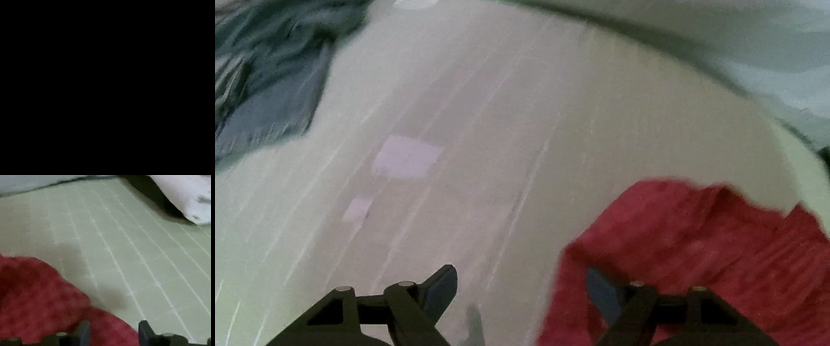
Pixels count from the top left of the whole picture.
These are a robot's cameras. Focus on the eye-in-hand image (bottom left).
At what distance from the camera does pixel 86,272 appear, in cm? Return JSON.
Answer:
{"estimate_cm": 30.1}
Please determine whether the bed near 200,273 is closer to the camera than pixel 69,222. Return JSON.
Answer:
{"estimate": true}
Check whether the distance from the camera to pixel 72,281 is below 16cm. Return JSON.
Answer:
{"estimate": false}
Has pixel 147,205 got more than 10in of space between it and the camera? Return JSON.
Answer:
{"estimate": true}
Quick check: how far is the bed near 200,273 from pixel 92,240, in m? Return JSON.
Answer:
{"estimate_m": 0.176}
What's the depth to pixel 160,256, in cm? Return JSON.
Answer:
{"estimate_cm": 32.3}
